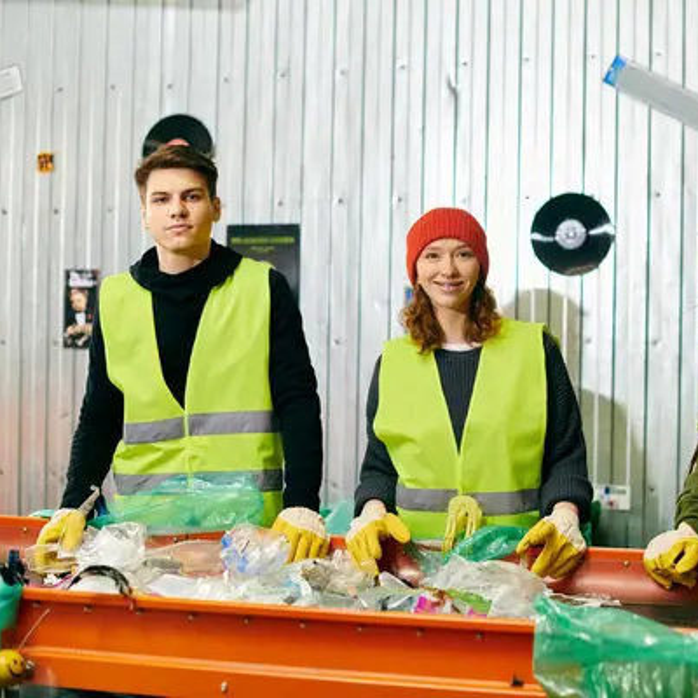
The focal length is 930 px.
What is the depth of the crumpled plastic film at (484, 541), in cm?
190.6
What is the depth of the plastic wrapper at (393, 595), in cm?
163.1
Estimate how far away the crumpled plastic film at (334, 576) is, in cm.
171.5
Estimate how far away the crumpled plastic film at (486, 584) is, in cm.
164.5
